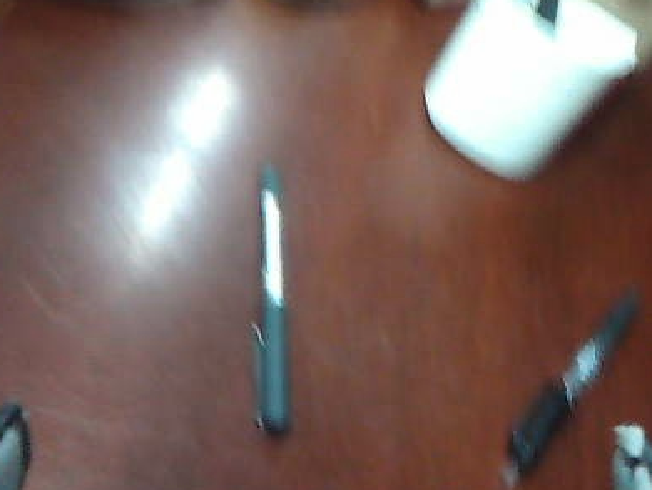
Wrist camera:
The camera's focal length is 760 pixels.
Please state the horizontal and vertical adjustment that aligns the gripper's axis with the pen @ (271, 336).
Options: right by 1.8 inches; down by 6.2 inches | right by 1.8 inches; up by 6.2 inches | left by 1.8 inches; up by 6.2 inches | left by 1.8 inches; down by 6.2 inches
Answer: left by 1.8 inches; down by 6.2 inches
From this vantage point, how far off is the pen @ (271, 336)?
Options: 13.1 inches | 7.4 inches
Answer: 13.1 inches
